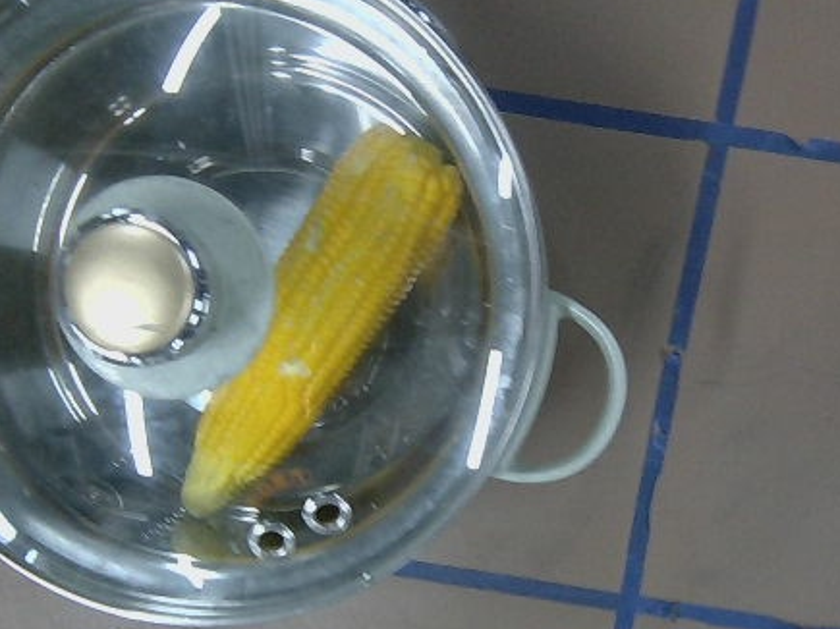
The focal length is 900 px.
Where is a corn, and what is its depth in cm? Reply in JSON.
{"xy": [377, 222], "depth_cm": 34.6}
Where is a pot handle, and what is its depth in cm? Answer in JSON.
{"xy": [566, 309], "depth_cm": 32.3}
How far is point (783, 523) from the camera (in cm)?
45.7
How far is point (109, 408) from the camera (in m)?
0.39
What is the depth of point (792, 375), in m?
0.45
